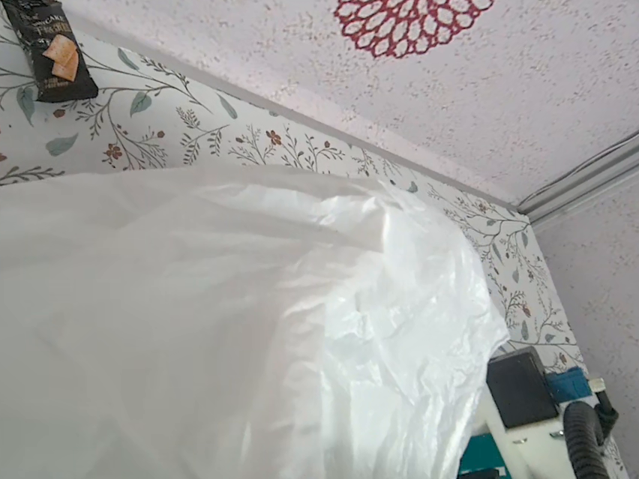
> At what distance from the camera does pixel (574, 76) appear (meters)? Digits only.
0.683
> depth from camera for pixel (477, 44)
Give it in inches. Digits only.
23.9
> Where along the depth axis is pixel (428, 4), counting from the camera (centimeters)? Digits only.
54.7
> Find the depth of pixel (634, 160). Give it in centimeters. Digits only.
81.2
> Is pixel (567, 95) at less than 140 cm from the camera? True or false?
True.
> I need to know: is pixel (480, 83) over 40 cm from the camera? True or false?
True.
